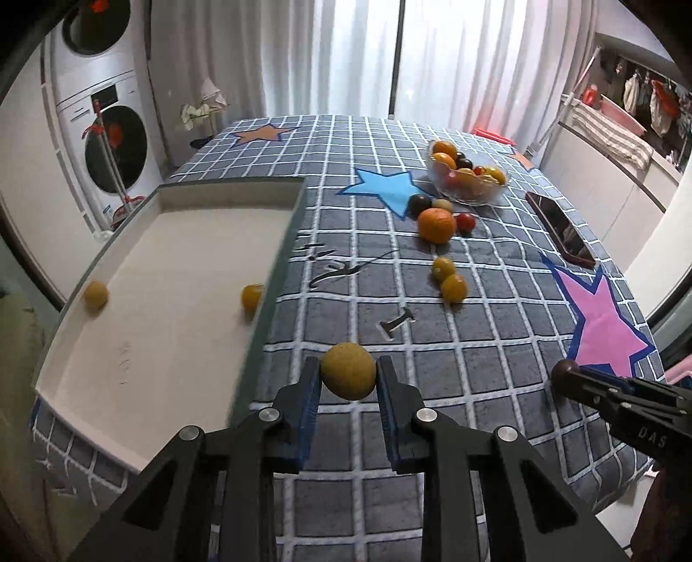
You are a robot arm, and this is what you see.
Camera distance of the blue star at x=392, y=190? 32.0 cm
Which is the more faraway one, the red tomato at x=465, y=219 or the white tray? the red tomato
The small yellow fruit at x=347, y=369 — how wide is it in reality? 2.3 cm
